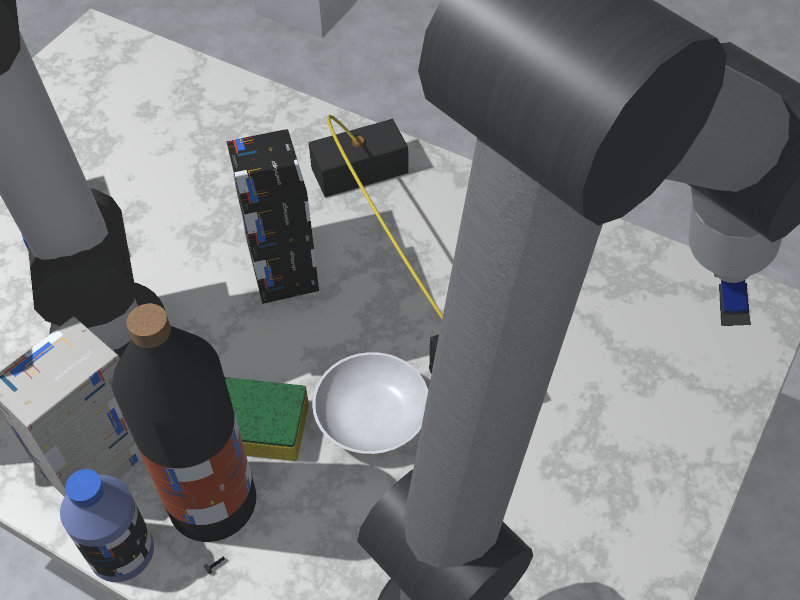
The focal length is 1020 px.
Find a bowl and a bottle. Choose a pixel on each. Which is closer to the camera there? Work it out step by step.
Bowl: pixel (370, 403), depth ≈ 107.4 cm
Bottle: pixel (106, 525), depth ≈ 88.4 cm
Depths: 88.4 < 107.4
Closer to the camera: bottle
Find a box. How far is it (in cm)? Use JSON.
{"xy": [68, 406], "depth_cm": 89.9}
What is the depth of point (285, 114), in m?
1.340
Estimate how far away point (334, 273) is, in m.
1.182
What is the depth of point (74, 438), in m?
0.933
